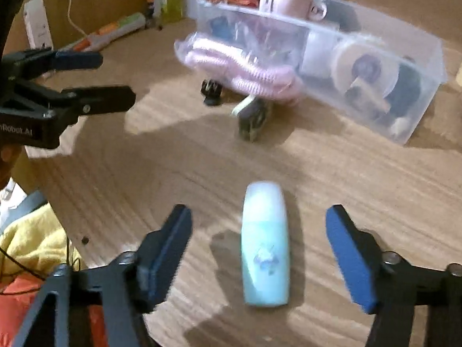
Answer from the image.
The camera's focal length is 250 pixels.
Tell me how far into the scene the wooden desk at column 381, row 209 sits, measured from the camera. The depth is 14.7 centimetres.
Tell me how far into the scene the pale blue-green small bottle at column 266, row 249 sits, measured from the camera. The depth is 11.5 centimetres.
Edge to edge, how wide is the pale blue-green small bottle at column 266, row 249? Something like 2.5 centimetres.
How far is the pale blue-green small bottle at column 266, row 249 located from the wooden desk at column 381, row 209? Close to 8.6 centimetres.
